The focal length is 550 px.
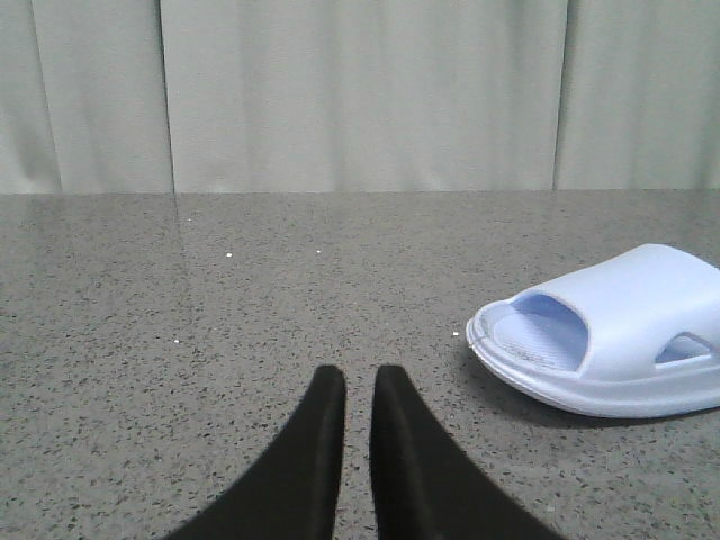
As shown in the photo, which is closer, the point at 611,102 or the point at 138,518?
the point at 138,518

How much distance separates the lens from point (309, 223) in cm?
53.8

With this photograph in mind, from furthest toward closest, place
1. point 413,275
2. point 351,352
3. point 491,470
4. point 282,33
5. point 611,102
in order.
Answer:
1. point 611,102
2. point 282,33
3. point 413,275
4. point 351,352
5. point 491,470

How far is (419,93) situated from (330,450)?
58.5cm

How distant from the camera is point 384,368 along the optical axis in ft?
0.369

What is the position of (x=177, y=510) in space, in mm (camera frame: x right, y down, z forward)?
(-70, 100, 213)

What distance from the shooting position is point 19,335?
335 mm

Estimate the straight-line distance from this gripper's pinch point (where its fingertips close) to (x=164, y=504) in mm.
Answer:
141

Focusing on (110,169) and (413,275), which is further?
(110,169)

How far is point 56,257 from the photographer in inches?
17.80

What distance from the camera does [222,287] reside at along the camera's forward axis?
0.399m

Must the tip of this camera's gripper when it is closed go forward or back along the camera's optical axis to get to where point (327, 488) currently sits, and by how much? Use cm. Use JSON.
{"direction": "back", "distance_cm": 4.5}

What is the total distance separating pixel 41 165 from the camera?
0.615 metres

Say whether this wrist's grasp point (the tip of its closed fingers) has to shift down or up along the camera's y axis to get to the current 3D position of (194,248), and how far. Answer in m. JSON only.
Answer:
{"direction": "up", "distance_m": 0.033}

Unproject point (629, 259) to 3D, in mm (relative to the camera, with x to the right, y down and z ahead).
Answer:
(149, 7, 311)

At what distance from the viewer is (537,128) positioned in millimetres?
643

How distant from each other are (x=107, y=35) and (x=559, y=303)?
1.670 feet

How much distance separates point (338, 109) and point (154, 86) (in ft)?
0.643

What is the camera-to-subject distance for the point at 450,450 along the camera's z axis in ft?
0.268

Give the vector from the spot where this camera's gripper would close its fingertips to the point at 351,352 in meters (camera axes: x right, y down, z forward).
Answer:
(-0.005, 0.027, 0.201)

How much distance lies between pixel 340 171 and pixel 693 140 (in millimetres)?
425

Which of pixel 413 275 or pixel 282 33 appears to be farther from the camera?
pixel 282 33

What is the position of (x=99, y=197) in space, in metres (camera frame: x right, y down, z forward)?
(-0.288, -0.055, 0.617)

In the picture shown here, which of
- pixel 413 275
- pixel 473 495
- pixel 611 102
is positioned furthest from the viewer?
pixel 611 102

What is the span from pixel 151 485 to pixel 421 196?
1.511ft

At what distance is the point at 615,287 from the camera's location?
0.935 feet

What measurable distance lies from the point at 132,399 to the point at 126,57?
0.424 m
